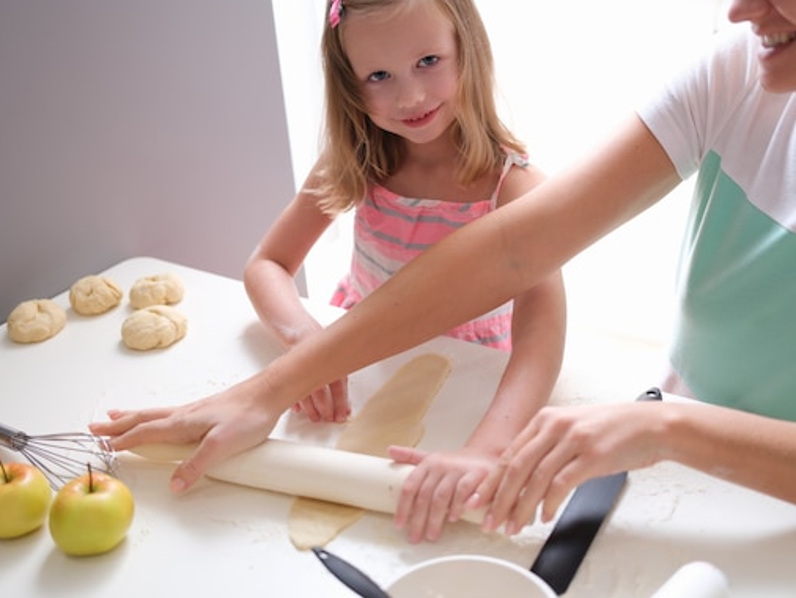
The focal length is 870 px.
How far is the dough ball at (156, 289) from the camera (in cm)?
130.0
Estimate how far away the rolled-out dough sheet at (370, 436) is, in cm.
101.3
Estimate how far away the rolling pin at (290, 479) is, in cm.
91.4
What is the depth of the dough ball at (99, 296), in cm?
131.5
